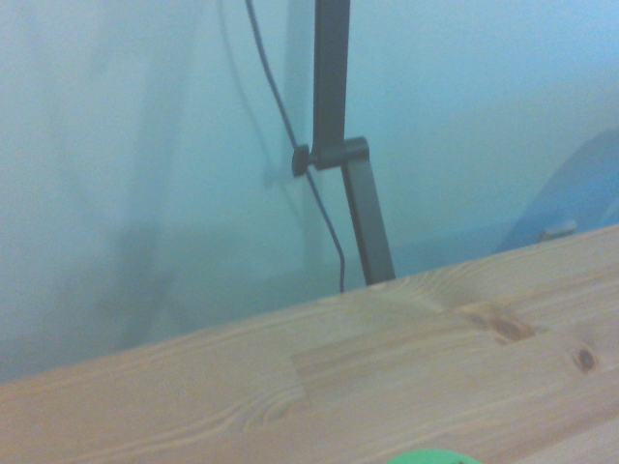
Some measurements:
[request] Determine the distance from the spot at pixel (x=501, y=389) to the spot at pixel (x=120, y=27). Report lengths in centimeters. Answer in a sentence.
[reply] The estimated distance from the spot at pixel (x=120, y=27) to the spot at pixel (x=501, y=389) is 52.5 cm.
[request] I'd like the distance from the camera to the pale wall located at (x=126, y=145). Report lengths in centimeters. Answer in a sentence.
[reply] The scene depth at the pale wall located at (x=126, y=145) is 73.1 cm.
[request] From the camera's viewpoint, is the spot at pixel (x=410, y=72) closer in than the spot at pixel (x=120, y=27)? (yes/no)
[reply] no
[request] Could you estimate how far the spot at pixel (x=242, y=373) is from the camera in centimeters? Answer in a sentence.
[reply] The distance from the camera to the spot at pixel (x=242, y=373) comes out to 44.5 cm.
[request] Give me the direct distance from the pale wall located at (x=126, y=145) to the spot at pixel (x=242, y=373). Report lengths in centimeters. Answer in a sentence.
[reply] Between the pale wall located at (x=126, y=145) and the spot at pixel (x=242, y=373), the distance is 40.0 cm.
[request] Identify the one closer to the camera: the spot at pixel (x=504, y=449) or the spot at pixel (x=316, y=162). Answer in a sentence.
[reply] The nearer to the camera, of the spot at pixel (x=504, y=449) and the spot at pixel (x=316, y=162), is the spot at pixel (x=504, y=449).
